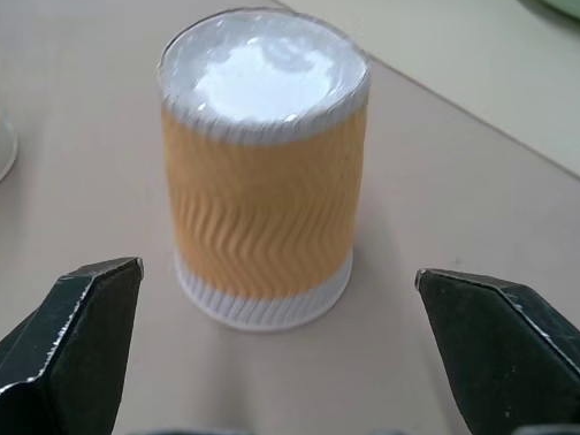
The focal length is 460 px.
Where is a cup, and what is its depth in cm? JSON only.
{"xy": [265, 85], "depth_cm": 12.0}
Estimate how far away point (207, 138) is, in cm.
11.4
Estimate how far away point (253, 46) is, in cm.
12.8
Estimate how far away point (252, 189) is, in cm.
12.0
